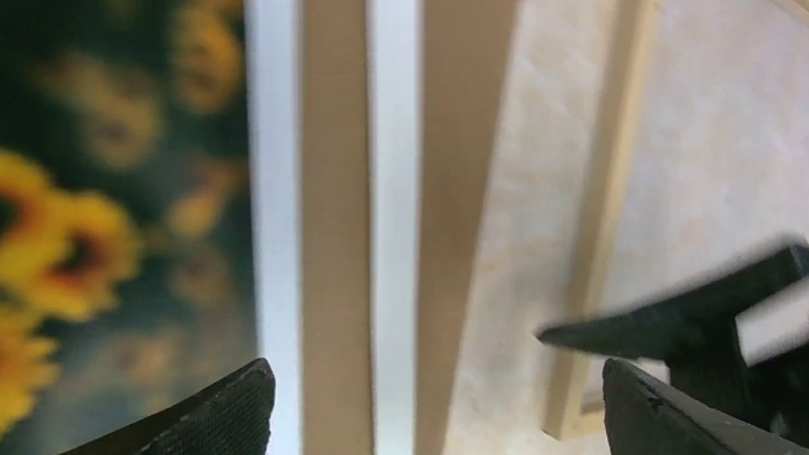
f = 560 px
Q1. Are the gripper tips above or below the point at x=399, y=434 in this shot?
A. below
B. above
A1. B. above

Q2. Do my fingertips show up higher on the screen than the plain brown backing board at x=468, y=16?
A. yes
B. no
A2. B. no

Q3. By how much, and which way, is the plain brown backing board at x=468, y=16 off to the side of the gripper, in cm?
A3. Right 1.4 cm

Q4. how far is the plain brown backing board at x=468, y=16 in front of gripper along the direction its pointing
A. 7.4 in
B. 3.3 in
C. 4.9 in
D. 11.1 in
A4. A. 7.4 in

